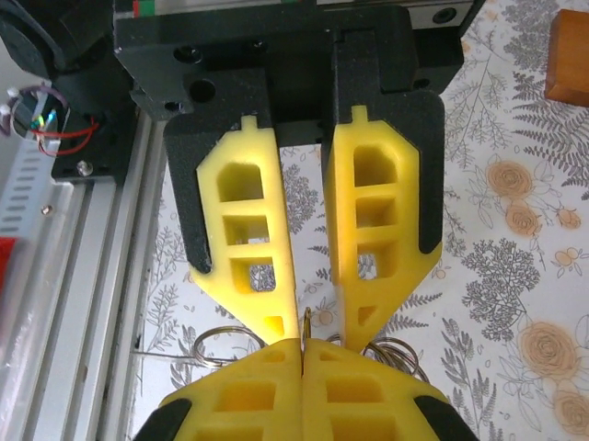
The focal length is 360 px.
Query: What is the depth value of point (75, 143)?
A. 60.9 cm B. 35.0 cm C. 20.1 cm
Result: B
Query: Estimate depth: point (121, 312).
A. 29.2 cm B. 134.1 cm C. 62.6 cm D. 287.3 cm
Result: A
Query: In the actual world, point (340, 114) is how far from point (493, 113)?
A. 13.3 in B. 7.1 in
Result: A
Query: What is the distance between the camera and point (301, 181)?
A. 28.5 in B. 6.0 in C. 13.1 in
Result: C
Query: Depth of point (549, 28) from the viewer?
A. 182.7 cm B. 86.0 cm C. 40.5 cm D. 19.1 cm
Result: C
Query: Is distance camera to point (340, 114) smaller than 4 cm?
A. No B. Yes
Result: A
